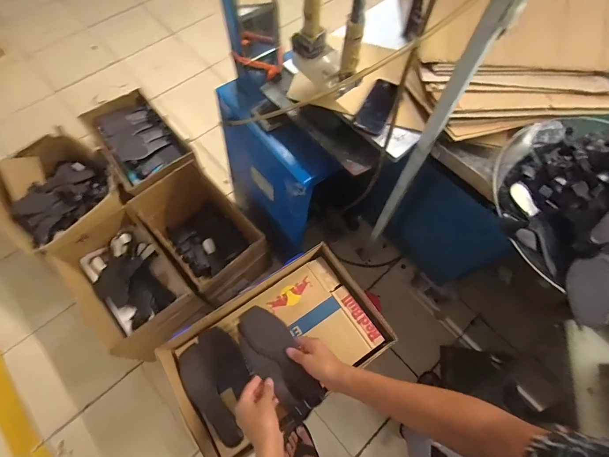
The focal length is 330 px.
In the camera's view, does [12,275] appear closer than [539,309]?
No

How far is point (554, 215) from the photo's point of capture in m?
0.595

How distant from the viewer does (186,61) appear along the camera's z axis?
6.301 feet

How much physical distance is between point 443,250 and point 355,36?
1101 millimetres

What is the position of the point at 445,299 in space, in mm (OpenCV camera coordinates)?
(636, 321, 1470)

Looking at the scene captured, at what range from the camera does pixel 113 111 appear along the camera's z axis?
146.0cm

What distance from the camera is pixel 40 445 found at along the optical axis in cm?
118.0

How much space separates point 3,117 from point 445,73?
2459 millimetres

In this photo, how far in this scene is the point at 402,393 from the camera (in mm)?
492

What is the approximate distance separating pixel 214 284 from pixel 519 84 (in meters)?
1.028

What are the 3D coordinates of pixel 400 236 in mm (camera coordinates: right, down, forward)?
(437, 35, 1496)

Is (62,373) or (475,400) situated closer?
(475,400)

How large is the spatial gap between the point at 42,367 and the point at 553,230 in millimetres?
1745

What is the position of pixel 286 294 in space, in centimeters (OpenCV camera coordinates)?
(-4.4, 16.3, 80.8)

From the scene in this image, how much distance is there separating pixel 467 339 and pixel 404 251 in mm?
449

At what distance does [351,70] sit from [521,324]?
1.297m

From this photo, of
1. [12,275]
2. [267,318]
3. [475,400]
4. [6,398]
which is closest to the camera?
[475,400]

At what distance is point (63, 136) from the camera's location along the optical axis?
1422 mm

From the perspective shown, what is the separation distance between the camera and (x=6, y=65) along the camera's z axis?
1.960m

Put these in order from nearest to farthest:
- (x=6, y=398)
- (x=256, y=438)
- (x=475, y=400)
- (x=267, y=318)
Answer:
1. (x=475, y=400)
2. (x=256, y=438)
3. (x=267, y=318)
4. (x=6, y=398)

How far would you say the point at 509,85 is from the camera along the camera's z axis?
74.8cm

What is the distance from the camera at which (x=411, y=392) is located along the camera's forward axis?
19.16 inches

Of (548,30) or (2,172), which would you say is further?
(2,172)
